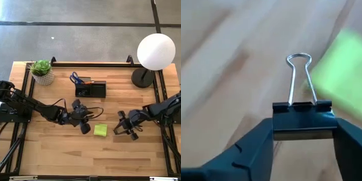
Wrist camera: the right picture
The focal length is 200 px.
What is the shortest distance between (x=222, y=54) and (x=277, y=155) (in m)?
0.119

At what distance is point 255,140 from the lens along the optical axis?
78 mm

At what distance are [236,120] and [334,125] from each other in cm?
9.7

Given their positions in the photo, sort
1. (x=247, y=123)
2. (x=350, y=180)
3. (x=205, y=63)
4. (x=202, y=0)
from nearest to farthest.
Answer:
(x=350, y=180)
(x=247, y=123)
(x=205, y=63)
(x=202, y=0)

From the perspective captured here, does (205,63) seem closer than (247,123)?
No

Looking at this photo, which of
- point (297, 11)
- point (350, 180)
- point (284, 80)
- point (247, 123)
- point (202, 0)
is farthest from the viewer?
point (202, 0)

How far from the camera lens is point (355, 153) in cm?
7.4

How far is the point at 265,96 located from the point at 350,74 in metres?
0.079

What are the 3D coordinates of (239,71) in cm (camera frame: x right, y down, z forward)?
(-3.1, -1.8, 20.0)

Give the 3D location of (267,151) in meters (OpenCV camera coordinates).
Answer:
(-0.002, 0.025, 0.083)

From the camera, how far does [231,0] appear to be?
0.869ft

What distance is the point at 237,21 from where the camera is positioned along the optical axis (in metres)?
0.242

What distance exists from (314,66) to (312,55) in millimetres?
24

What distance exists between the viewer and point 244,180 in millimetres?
54

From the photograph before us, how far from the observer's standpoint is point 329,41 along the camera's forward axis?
0.213 meters

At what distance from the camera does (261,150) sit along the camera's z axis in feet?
0.237

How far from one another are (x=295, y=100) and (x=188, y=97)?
96mm

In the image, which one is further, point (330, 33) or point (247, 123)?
point (330, 33)

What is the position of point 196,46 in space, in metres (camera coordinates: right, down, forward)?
(-0.080, -0.048, 0.224)

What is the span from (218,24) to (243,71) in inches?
3.16

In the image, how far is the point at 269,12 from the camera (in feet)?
0.810

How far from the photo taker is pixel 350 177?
7.9 cm
